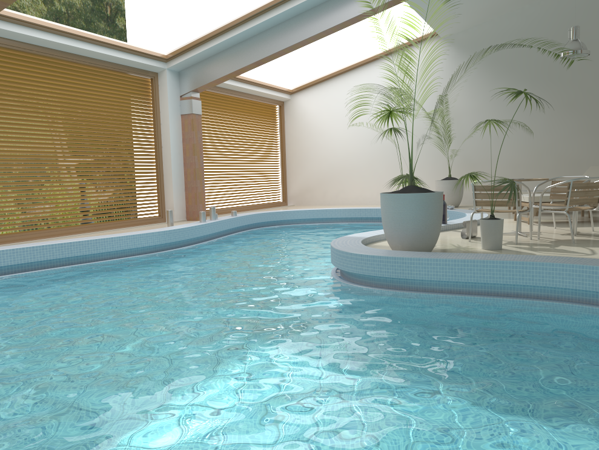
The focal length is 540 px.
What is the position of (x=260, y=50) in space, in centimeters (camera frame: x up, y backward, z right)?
(328, -1010, -73)

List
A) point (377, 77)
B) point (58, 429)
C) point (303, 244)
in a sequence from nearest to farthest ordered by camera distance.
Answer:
1. point (58, 429)
2. point (303, 244)
3. point (377, 77)

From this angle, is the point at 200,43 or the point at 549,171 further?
the point at 549,171

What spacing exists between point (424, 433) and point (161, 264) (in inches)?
215

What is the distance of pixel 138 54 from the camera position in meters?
9.93

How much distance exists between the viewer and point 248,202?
14.3 m

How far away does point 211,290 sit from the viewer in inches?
212

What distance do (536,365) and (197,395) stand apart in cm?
189

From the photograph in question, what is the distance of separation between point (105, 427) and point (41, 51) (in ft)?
25.0

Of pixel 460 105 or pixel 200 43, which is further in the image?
pixel 460 105

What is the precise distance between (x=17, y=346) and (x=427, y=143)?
11.7 m

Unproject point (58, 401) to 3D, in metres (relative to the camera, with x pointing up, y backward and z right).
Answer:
(-0.91, -2.76, -1.24)

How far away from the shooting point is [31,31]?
7971mm

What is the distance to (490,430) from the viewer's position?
7.58 feet

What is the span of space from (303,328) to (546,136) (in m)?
10.7

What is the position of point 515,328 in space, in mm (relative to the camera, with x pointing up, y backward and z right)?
(-725, -3775, 1517)

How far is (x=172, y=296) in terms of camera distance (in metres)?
5.15

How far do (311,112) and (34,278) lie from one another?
10.2 meters

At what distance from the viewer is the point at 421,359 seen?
126 inches

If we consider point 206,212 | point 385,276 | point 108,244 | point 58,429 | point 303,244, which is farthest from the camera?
point 206,212

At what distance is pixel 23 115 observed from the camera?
8.38m

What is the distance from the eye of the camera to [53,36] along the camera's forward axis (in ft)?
27.3

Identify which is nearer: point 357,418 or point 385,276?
point 357,418
